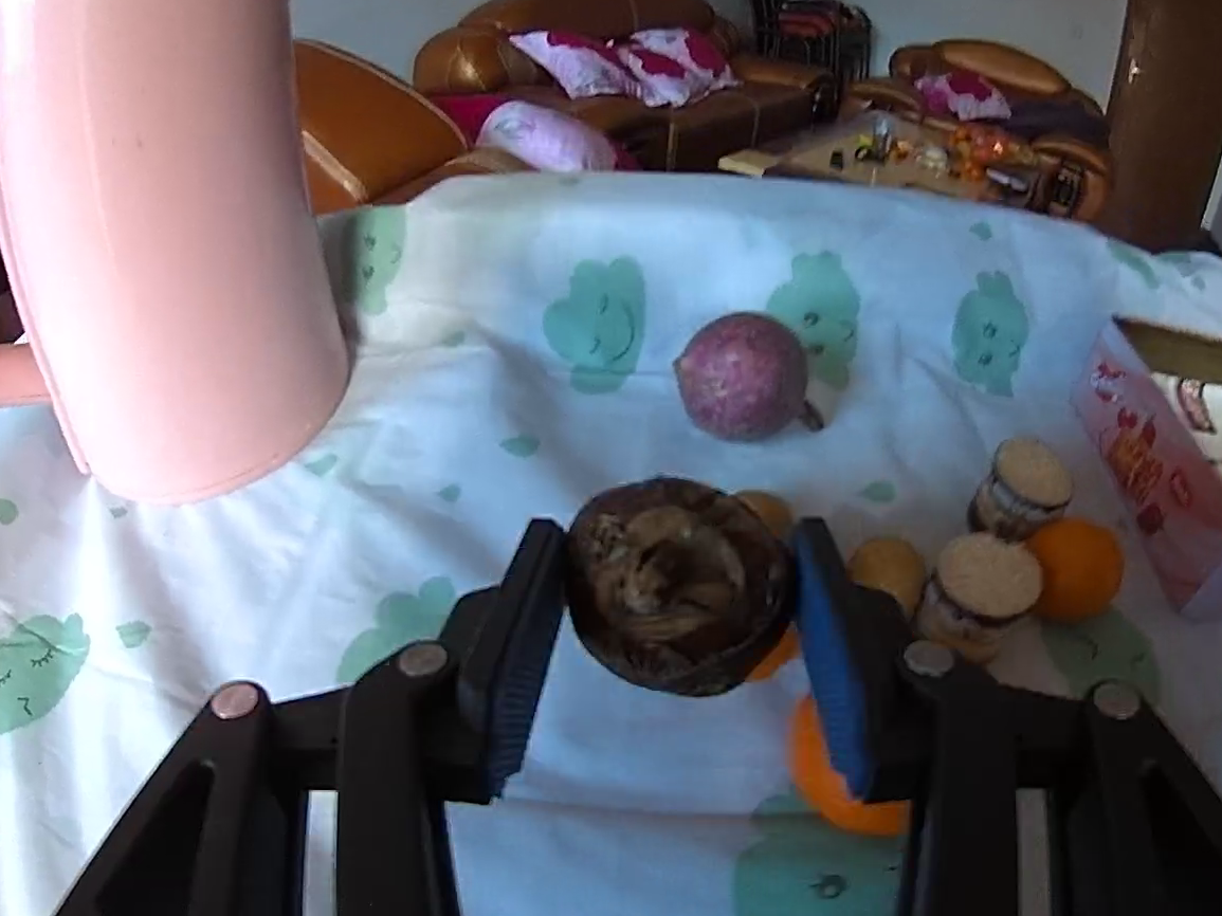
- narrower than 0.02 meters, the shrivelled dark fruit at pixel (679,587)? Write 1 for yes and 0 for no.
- 0
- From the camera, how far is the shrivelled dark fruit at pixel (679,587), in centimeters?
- Its depth is about 10.6 centimeters.
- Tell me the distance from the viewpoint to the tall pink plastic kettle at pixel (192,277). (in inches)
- Around 6.5 inches.
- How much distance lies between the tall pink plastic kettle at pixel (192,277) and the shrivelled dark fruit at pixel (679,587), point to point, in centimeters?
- roughly 18.1 centimeters
